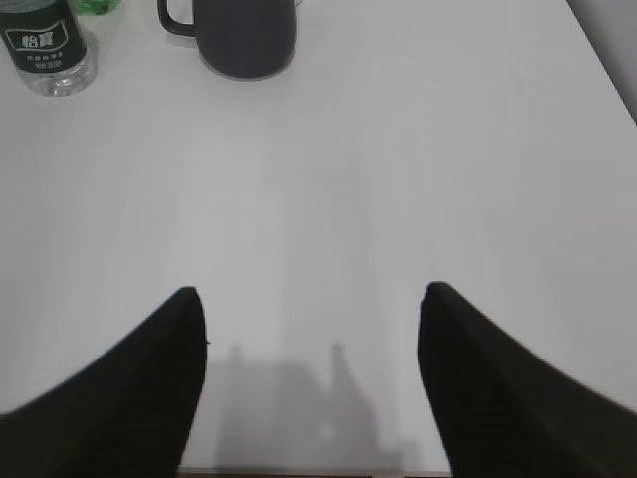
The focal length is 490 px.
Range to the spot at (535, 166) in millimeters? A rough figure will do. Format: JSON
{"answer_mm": 387}

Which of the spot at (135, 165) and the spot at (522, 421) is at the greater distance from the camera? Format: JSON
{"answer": "spot at (135, 165)"}

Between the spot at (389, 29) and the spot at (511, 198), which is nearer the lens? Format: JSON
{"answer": "spot at (511, 198)"}

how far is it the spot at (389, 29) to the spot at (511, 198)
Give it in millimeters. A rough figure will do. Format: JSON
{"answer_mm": 221}

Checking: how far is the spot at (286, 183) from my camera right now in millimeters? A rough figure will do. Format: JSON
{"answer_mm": 363}

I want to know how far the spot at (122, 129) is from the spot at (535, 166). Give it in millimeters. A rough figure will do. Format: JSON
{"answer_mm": 326}

